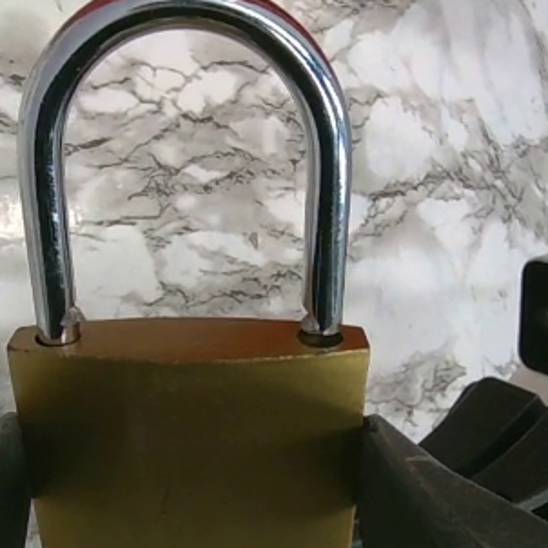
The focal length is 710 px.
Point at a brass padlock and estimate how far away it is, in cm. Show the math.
Pixel: (195, 440)
Edges: (31, 272), (343, 272)
Size in pixels = 343 - 31 = 312 px
Real size ~ 5.6 cm
Depth = focal length * real size / size in pixels = 710 * 5.6 / 312 = 12.7 cm
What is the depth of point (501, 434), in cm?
20.9
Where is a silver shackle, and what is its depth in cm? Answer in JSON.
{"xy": [142, 8], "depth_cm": 10.7}
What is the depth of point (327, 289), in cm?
12.9
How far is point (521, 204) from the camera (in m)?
0.483
